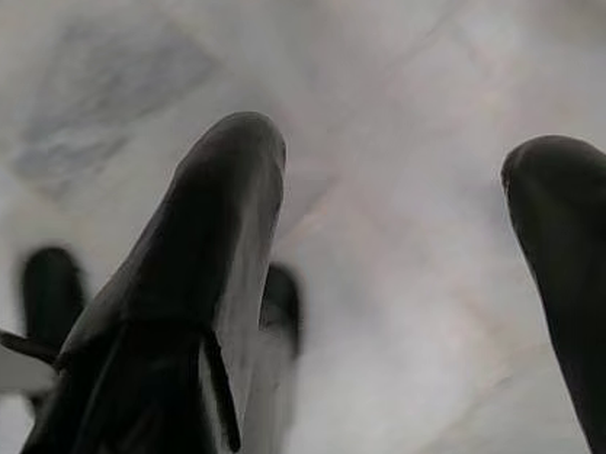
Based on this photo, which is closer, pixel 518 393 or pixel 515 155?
pixel 515 155

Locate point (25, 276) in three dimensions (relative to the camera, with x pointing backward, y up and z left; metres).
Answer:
(-0.665, -0.053, 0.305)

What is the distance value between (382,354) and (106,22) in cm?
47.6

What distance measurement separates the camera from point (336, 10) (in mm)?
617

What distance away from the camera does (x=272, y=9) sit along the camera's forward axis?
24.62 inches

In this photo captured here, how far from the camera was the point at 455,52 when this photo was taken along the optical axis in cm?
60.5

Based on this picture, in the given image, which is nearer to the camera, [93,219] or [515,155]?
[515,155]

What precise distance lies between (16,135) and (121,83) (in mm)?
137

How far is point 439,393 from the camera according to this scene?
2.077 ft

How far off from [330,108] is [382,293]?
0.208m

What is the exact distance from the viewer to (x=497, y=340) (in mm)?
621

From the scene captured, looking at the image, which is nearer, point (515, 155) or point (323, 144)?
point (515, 155)

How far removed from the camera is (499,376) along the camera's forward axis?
2.046ft

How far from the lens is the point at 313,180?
0.635 meters

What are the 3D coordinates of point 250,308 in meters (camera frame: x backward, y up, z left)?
(-0.079, -0.011, 0.007)

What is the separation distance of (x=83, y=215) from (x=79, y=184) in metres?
0.035

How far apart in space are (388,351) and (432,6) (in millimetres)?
373

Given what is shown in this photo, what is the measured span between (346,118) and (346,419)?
32.6cm

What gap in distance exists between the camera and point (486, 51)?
60.1 centimetres

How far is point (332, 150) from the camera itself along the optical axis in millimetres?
630

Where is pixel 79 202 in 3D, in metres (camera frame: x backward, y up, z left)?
(-0.670, 0.029, 0.251)
